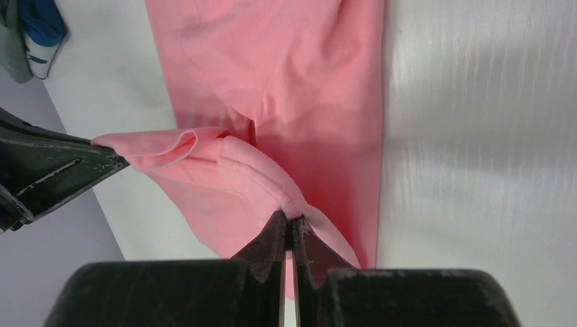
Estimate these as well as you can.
Operator: I need to know if the point at (11, 204) is closer than 4.7 inches to the camera. (Y/N)
Robot: N.
Operator: Which is more close to camera, the point at (476, 227) or the point at (119, 37)? Reply in plain English.
Robot: The point at (476, 227) sits closer.
Operator: Is the gap between the camera and the point at (179, 75) smaller than 5 inches? (Y/N)
Robot: N.
Operator: What's the as-the-crow-flies distance from the point at (11, 204) to the point at (476, 227)? Reply in plain English.
Robot: My estimate is 12.4 inches.
Operator: Which of the point at (502, 238) and the point at (148, 20) is at the front, depth-wise? Reply in plain English.
Robot: The point at (502, 238) is closest.
